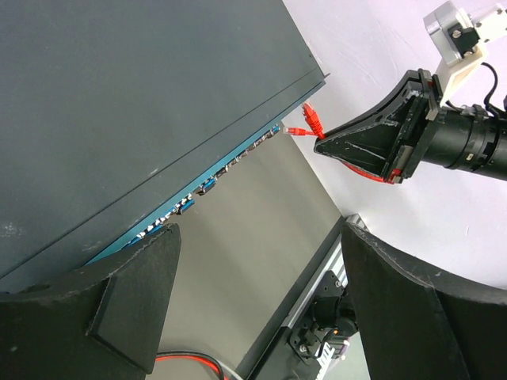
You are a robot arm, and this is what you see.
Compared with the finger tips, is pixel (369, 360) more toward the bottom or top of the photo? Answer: bottom
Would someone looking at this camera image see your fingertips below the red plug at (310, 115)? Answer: yes
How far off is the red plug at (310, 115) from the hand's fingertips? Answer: 22.2 centimetres
